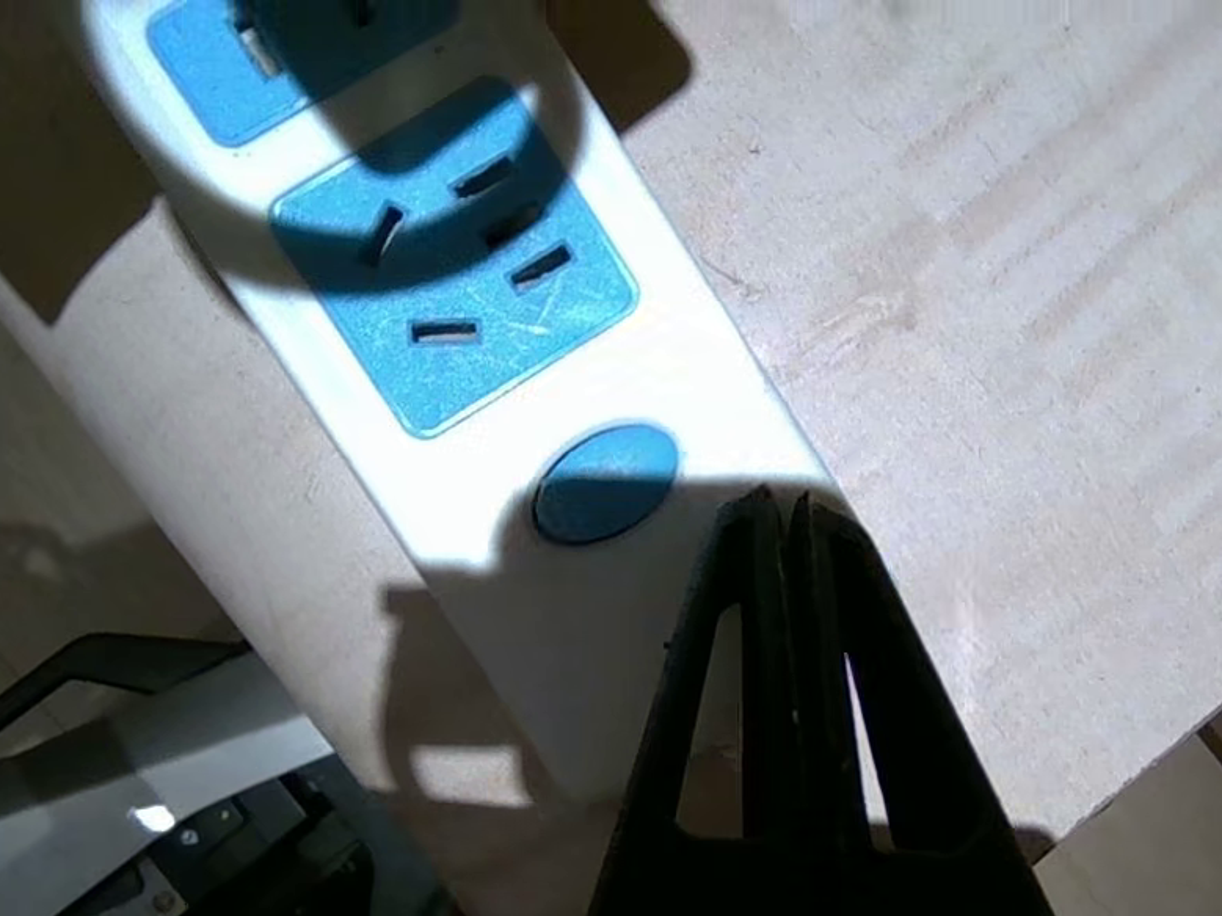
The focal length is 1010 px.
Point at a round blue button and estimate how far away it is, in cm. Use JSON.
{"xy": [607, 480], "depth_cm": 13.2}
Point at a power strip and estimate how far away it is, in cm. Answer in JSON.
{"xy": [419, 214], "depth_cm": 13.0}
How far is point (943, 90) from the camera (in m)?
0.172
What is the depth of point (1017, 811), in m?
0.171
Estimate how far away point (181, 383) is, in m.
0.158
